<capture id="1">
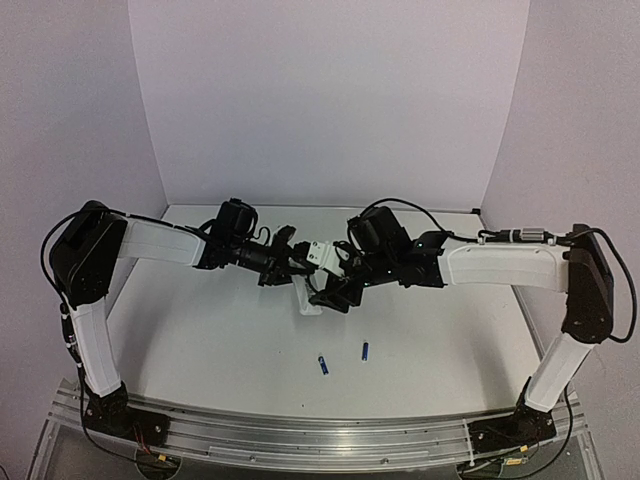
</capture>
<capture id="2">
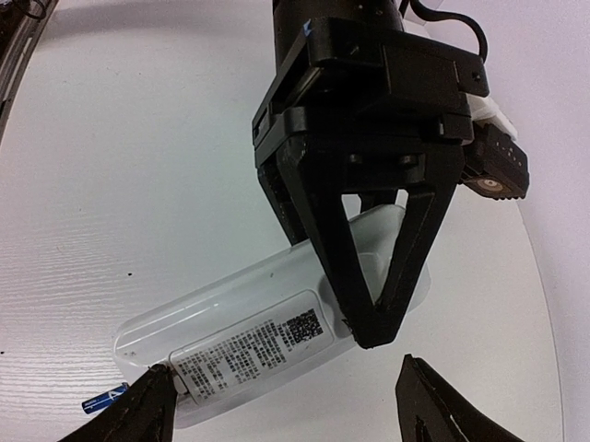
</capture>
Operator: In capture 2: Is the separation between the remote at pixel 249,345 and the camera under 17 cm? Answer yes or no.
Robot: Yes
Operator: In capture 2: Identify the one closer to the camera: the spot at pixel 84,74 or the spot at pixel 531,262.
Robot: For the spot at pixel 84,74 versus the spot at pixel 531,262, closer to the camera is the spot at pixel 84,74.
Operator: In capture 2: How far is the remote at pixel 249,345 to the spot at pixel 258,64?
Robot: The distance separating the remote at pixel 249,345 and the spot at pixel 258,64 is roughly 35.0 cm.
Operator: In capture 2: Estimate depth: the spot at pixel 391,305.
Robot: The depth at the spot at pixel 391,305 is 10.9 cm.
